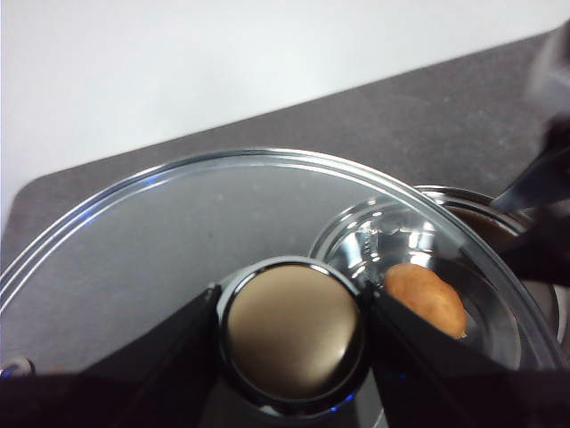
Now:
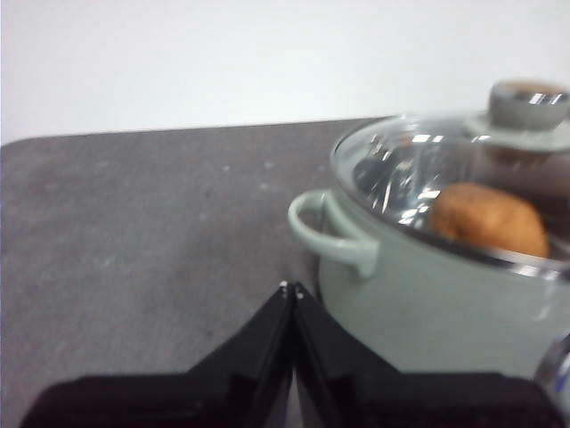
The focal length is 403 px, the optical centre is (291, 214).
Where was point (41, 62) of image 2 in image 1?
[29, 120]
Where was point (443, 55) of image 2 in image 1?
[406, 28]
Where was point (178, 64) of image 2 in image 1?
[154, 93]
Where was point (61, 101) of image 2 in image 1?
[57, 147]
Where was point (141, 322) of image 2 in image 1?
hidden
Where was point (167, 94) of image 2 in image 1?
[150, 120]
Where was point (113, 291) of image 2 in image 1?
hidden
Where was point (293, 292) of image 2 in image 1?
on the gripper
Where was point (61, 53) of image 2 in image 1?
[44, 108]
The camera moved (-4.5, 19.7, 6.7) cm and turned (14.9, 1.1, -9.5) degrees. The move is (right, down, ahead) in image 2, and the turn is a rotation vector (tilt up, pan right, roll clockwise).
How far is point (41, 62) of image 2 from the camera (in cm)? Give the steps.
Match in image 1: (29, 120)
Lens distortion: small
With the camera's turn undone = (29, 120) rotated by (-14.9, -1.1, 9.5) degrees = (39, 184)
Parallax in y = 184 - 62 = 122 px
Pixels from centre = 184 - 214 = -30 px
Depth = (focal length * move down - pixels from centre * move ahead) / parallax = (403 * 19.7 - (-30) * 6.7) / 122 = (7939.1 - (-201)) / 122 = 8140.1 / 122 = 66.7 cm
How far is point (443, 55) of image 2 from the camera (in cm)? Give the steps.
Match in image 1: (406, 28)
Lens distortion: small
With the camera's turn undone = (406, 28) rotated by (-14.9, -1.1, 9.5) degrees = (408, 163)
Parallax in y = 163 - 55 = 108 px
Pixels from centre = 163 - 214 = -51 px
Depth = (focal length * move down - pixels from centre * move ahead) / parallax = (403 * 19.7 - (-51) * 6.7) / 108 = (7939.1 - (-341.7)) / 108 = 8280.8 / 108 = 76.7 cm
